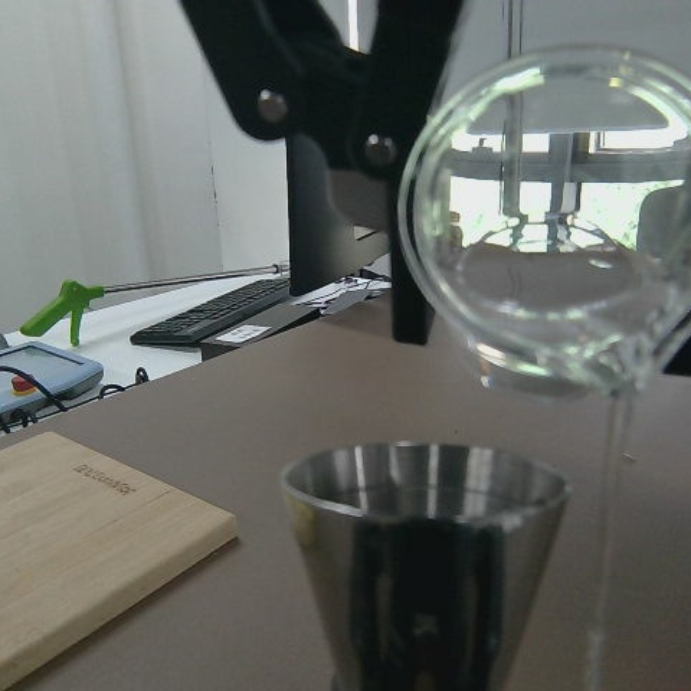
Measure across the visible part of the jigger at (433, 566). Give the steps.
Physical size ≈ 3.6 cm
Endpoints: (307, 566), (543, 566)
Size in the image = 543 - 307 = 236 px
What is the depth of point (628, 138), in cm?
9.2
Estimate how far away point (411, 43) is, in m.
0.10
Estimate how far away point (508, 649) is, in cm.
10.4
